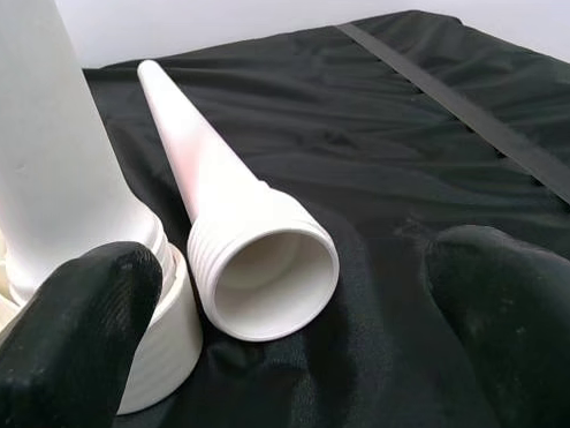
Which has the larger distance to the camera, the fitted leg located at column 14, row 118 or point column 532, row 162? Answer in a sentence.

Point column 532, row 162, it's more distant.

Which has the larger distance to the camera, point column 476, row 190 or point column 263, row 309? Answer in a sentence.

Point column 476, row 190, it's more distant.

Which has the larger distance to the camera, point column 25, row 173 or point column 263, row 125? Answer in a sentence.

Point column 263, row 125, it's more distant.

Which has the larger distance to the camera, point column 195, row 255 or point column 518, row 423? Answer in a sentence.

Point column 195, row 255, it's more distant.

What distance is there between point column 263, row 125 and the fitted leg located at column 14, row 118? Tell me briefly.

~11.0 inches

